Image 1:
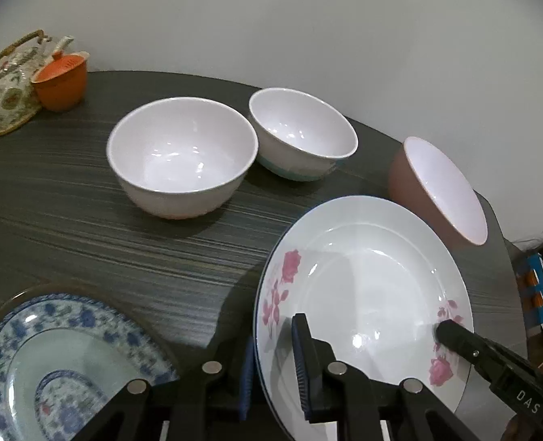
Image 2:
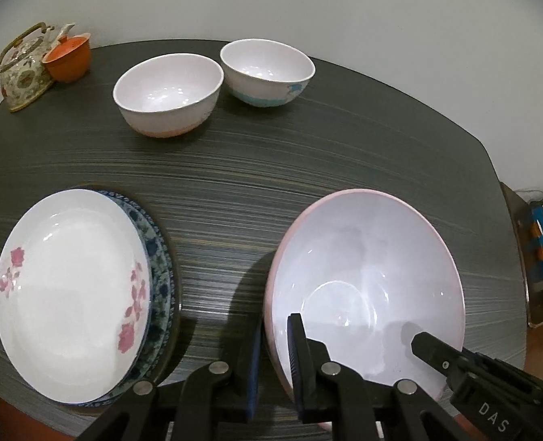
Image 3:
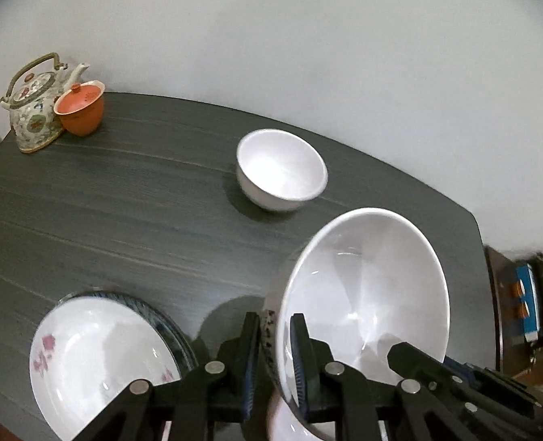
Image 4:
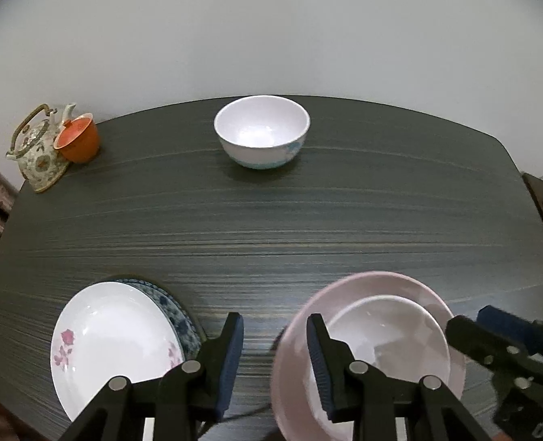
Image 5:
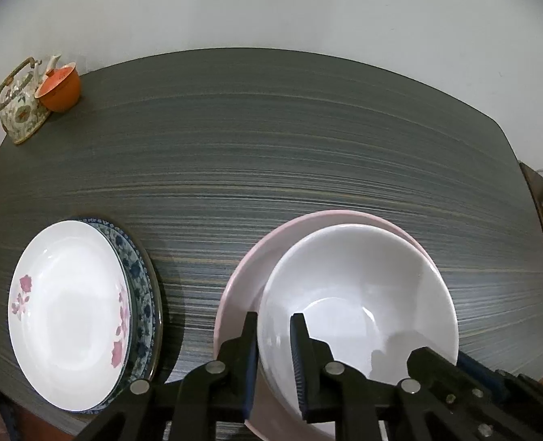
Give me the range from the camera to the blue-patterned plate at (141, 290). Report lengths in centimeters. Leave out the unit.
17.0
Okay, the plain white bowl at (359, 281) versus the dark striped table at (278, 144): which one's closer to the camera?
plain white bowl
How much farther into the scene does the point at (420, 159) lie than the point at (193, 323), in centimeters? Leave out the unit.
8.9
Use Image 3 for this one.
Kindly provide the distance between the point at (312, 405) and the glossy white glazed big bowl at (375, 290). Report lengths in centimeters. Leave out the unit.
10.8
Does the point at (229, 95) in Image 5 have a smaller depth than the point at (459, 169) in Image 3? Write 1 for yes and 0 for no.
1
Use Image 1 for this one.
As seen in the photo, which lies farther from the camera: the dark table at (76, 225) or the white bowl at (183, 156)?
white bowl
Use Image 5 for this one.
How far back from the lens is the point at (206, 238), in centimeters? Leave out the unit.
20.5
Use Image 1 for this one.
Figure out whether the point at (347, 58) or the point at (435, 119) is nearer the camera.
point at (347, 58)
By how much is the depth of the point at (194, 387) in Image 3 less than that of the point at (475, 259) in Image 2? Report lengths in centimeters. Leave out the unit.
20.9
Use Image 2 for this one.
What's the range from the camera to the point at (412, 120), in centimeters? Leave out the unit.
36.0
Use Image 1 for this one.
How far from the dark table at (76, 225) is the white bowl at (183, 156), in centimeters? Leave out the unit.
11.3
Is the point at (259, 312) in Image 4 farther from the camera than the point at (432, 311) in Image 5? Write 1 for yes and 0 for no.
1
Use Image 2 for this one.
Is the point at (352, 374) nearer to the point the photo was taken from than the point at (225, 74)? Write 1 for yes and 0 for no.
1
